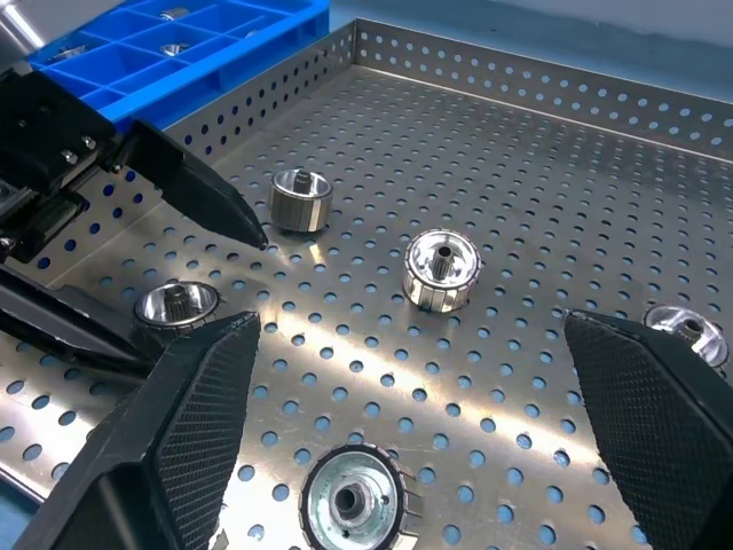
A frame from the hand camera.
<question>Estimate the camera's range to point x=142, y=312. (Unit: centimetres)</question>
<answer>It's about 21.7 cm away.</answer>
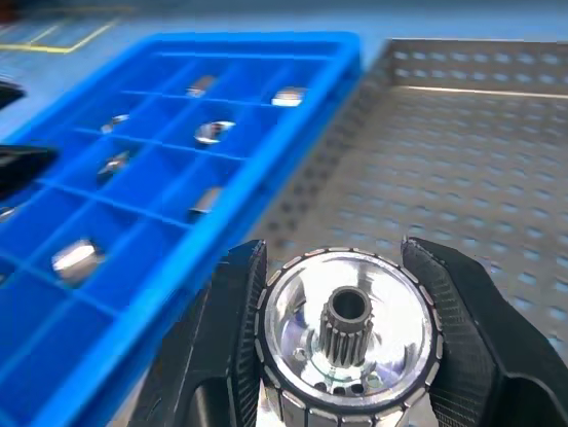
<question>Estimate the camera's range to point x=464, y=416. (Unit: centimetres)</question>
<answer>It's about 6.8 cm away.</answer>
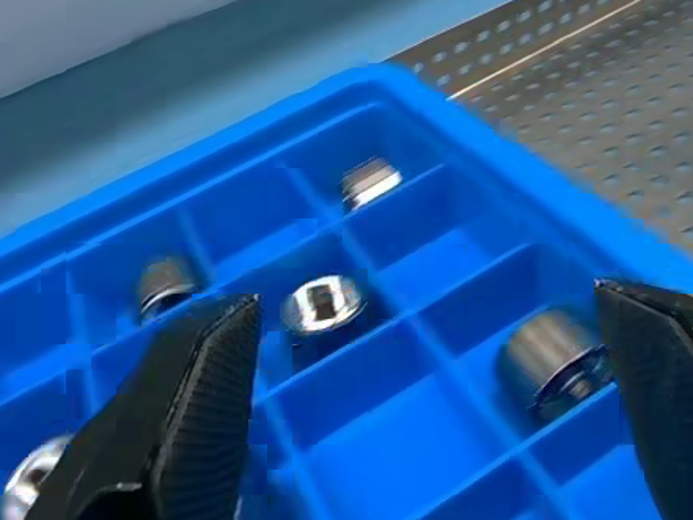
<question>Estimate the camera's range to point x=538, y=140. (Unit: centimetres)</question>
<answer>It's about 32.1 cm away.</answer>
